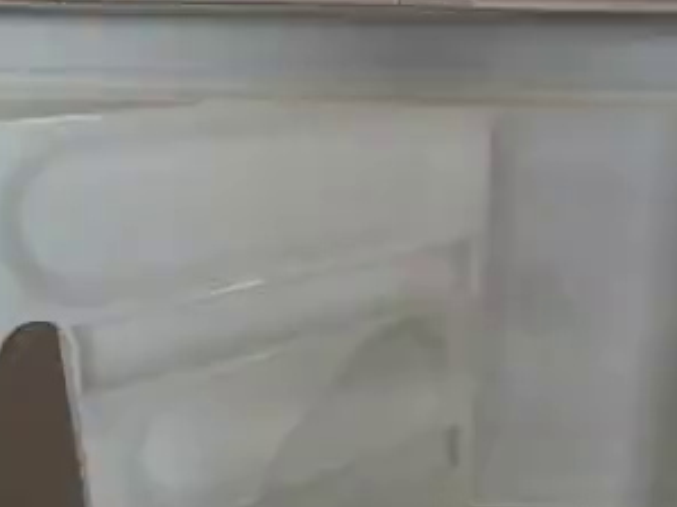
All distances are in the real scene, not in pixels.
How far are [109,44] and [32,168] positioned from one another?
67 mm

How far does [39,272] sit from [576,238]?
0.235m

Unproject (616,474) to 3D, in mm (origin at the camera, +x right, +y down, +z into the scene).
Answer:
(139, 111, 421)

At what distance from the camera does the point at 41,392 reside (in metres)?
0.480

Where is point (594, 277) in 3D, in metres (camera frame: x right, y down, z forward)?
(0.118, 0.011, 0.394)

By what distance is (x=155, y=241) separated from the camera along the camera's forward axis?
0.276 m

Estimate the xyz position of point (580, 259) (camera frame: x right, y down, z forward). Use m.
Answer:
(0.111, 0.003, 0.393)

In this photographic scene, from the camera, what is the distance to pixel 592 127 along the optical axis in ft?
1.232

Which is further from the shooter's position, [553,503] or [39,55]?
[553,503]

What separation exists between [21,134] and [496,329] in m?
0.239

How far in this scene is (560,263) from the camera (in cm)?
39.5

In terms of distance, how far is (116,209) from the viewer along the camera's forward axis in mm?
264

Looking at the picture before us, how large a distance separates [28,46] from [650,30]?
0.422 feet

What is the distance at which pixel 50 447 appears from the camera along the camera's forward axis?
49.0 cm

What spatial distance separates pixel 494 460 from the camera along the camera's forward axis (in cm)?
42.8

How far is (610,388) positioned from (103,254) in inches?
10.01

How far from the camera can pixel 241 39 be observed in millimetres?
185

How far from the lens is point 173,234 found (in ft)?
0.919

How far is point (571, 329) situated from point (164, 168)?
8.52 inches
